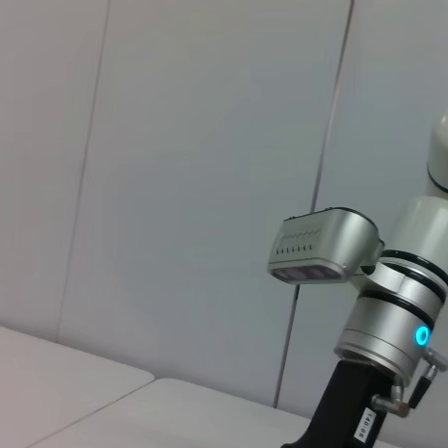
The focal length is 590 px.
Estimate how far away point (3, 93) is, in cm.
96.7
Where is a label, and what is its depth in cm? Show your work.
Position in the image: (367, 421)
Edges: (359, 440), (371, 410)
Size in the image = √((371 − 359)² + (440 − 410)²) = 32 px
True size ≈ 2.3 cm
Distance from the camera = focal length × true size / size in the image = 590 × 2.3 / 32 = 42.4 cm
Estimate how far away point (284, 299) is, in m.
0.845
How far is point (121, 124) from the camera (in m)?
0.906
